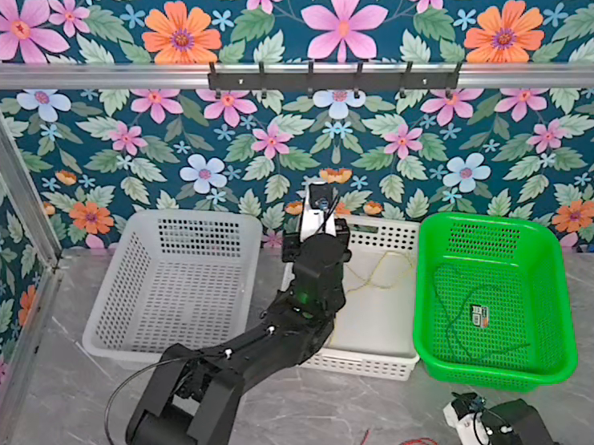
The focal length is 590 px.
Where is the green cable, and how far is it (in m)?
(451, 325), 1.094 m
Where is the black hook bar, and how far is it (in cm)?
(358, 79), 93.2 cm
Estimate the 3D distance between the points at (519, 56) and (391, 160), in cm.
27.1
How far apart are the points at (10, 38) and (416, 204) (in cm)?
75.7
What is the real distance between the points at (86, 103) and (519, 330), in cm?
86.8
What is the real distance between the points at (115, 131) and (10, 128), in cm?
18.6
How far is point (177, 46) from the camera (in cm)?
92.0
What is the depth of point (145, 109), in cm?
100.7
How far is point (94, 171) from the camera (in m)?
1.104
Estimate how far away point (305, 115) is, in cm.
102.4
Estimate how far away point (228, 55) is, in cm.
93.5
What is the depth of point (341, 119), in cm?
103.2
